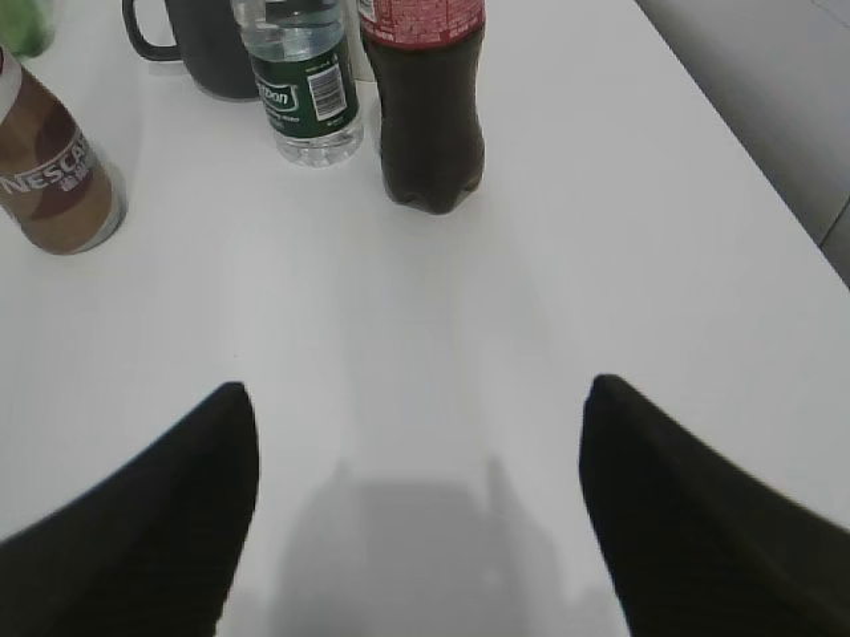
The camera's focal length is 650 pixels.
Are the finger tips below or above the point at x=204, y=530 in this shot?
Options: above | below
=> above
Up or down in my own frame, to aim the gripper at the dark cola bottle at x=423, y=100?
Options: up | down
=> up
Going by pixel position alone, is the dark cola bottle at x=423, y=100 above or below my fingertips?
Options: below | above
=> above
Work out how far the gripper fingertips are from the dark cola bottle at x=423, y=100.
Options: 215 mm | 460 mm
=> 215 mm
